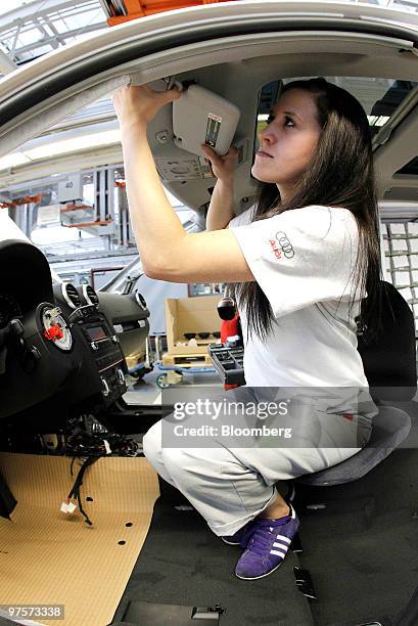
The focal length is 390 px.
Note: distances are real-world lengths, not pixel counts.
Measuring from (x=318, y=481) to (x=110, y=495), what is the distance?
2.90 feet

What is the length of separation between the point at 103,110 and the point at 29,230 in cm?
495

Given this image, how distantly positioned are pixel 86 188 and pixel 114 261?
250cm

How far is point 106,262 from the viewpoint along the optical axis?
7570 millimetres

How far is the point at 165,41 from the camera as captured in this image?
653 mm

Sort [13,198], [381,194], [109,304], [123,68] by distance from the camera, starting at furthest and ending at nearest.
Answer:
1. [13,198]
2. [109,304]
3. [381,194]
4. [123,68]

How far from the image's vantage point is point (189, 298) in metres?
5.19

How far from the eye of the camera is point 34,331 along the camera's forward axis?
1.28m

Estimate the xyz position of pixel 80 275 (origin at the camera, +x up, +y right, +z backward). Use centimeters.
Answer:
(68, -235, -708)

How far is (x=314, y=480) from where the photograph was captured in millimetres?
1064

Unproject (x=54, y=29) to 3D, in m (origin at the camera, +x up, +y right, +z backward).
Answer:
(2.83, -1.54, -3.88)

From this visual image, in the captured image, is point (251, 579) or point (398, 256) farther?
point (398, 256)

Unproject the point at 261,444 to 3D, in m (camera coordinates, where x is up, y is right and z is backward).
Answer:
(-0.36, 0.14, -1.05)

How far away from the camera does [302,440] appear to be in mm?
1014

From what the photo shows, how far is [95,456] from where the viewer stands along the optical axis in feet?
5.19

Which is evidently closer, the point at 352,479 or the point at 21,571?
the point at 352,479

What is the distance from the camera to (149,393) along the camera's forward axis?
14.6ft

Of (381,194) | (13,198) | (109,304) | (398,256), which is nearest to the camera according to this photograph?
(381,194)

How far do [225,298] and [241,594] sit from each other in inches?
51.7

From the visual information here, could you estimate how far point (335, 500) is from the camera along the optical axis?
4.36 feet

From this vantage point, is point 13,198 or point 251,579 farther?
point 13,198

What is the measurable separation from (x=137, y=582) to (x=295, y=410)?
0.72 meters

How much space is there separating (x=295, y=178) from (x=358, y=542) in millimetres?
1089
